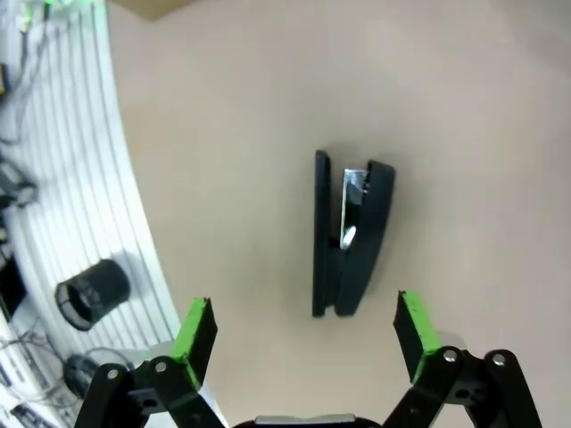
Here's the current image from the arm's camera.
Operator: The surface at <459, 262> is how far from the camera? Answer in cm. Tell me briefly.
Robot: In camera coordinates, the surface at <459, 262> has a depth of 23.2 cm.
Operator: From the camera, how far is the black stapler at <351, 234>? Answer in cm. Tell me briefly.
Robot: The z-distance from the camera to the black stapler at <351, 234> is 21.8 cm.
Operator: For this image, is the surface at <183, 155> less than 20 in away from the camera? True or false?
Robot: true
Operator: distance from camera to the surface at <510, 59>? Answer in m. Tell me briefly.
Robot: The distance between the lens and the surface at <510, 59> is 0.188 m.
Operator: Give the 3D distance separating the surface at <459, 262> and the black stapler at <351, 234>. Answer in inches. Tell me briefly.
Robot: The distance from the surface at <459, 262> to the black stapler at <351, 234> is 3.8 in.
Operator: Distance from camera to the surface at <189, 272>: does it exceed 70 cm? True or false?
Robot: false
